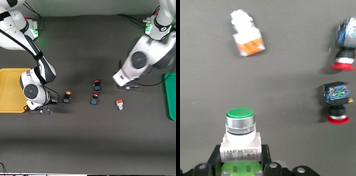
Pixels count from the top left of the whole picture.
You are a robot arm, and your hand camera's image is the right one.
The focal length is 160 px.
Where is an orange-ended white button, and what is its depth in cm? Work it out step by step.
Location: (246, 35)
Endpoints: (237, 10), (253, 53)
Size in the image = sqrt((253 - 237)**2 + (53 - 10)**2) = 46 px
Actual size ~ 7.6 cm
Distance = focal length * actual size / size in the image = 160 * 7.6 / 46 = 26.4 cm
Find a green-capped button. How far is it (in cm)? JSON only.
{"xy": [241, 136], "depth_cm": 13.7}
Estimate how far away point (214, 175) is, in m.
0.125
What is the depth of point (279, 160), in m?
0.360
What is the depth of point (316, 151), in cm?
35.5
